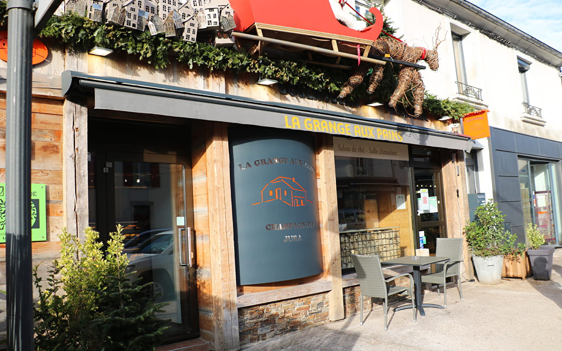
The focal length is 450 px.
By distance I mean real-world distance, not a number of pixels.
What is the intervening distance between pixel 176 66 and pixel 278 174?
1867mm

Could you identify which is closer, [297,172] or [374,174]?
[297,172]

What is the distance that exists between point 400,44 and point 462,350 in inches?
188

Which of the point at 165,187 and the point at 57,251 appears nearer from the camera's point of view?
the point at 57,251

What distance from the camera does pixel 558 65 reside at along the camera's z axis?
1524 cm

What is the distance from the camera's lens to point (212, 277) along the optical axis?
5.42 metres

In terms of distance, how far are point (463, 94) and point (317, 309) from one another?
6.75m

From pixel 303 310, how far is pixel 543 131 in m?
11.3

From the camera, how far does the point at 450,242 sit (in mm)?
7747

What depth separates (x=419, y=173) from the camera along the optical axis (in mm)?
9081

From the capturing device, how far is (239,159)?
5739 millimetres

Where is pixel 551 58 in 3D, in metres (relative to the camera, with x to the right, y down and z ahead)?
(8.81, -3.83, 14.63)

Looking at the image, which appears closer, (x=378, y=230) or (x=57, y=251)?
(x=57, y=251)

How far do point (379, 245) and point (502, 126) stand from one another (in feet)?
18.9

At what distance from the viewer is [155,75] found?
5212mm

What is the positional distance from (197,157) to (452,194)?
5.92m

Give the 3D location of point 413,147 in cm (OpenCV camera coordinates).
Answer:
(263, -56, 894)

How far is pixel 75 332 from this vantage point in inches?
141

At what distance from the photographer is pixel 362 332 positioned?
5857mm

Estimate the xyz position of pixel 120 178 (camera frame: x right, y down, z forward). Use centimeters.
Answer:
(-191, 3, 537)

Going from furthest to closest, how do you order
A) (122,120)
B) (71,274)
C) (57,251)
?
1. (122,120)
2. (57,251)
3. (71,274)

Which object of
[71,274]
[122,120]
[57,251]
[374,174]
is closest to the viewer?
[71,274]

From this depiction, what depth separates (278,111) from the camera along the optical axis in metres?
5.84
